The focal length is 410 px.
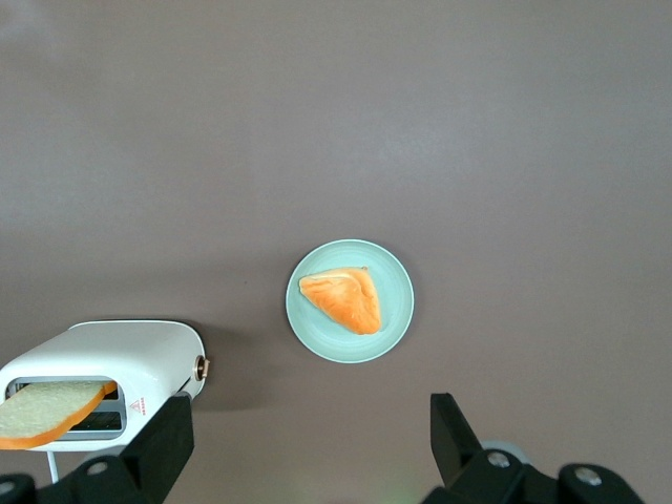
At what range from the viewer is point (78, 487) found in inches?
3.37

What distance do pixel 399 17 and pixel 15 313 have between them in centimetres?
77.1

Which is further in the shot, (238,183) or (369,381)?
(369,381)

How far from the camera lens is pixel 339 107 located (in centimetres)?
61.5

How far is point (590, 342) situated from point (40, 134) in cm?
94.3

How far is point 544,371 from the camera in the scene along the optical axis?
674 millimetres

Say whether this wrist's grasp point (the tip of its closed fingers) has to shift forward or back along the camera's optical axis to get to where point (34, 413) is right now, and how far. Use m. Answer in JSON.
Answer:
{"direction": "forward", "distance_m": 0.316}

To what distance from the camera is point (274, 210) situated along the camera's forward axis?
636 mm

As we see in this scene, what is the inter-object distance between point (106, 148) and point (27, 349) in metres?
0.362

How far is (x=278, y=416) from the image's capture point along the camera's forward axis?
68.6 centimetres

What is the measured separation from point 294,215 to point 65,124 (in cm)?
37.8

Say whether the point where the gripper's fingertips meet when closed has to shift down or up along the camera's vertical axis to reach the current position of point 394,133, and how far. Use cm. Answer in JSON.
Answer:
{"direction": "up", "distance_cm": 23.6}

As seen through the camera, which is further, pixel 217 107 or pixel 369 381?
pixel 369 381

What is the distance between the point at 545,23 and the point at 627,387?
1.988 ft

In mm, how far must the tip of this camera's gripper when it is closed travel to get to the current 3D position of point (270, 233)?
503

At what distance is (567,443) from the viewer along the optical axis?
0.693 metres

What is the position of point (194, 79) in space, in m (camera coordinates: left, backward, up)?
(0.220, -0.608, 0.263)

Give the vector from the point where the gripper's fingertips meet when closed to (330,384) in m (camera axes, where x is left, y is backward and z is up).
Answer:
(0.007, -0.522, -0.167)

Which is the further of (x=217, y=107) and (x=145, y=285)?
(x=145, y=285)

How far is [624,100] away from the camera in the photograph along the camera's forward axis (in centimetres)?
61.4

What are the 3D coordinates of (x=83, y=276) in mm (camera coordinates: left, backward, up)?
(417, -651, -38)

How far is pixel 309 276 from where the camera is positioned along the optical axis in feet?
2.070

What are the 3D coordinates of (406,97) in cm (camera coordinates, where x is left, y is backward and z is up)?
(-10.1, -61.3, 23.7)

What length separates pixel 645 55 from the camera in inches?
23.84

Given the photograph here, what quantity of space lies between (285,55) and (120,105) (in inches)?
10.38
